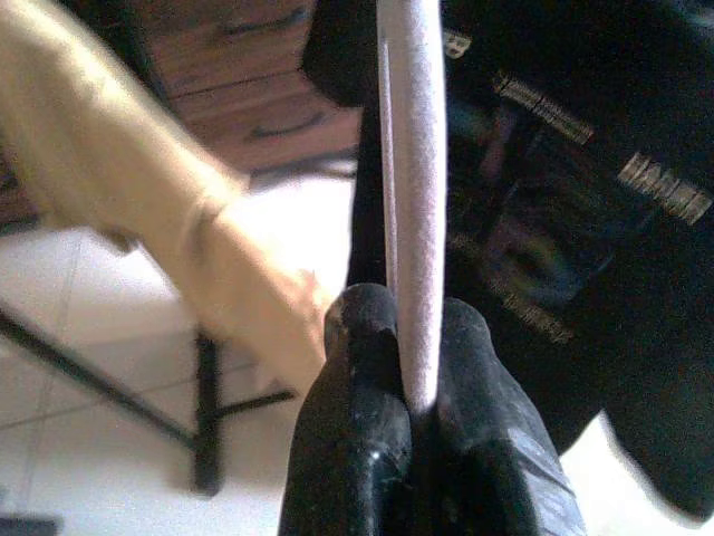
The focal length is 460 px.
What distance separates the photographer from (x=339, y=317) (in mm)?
79

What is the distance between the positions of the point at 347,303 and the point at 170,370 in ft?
3.10

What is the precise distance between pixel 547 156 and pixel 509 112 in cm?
4.4

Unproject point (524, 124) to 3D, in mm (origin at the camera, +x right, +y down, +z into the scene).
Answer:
(120, -105, 331)

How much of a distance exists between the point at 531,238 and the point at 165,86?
758 millimetres

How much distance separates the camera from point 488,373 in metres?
0.06

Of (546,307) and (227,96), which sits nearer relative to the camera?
(546,307)

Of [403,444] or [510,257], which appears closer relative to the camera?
[403,444]

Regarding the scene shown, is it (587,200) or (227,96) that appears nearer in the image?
(587,200)

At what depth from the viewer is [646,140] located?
0.27 m

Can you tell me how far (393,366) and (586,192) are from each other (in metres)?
0.30

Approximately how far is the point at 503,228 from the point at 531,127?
0.313 feet

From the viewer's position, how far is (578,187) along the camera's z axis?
320mm

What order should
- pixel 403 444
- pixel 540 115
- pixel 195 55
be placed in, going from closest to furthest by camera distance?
pixel 403 444 → pixel 540 115 → pixel 195 55

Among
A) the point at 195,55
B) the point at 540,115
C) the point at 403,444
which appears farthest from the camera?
the point at 195,55

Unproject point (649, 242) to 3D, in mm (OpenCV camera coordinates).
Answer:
(195, -16, 303)

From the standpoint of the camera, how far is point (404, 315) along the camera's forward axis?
0.06 m

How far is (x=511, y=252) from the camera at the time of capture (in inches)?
15.76

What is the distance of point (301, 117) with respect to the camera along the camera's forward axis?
0.97 meters

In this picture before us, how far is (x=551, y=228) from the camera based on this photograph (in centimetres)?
35.5

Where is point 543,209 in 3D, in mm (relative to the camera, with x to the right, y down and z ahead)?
(143, -45, 352)

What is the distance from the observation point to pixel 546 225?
35.8 cm

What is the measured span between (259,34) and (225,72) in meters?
0.09
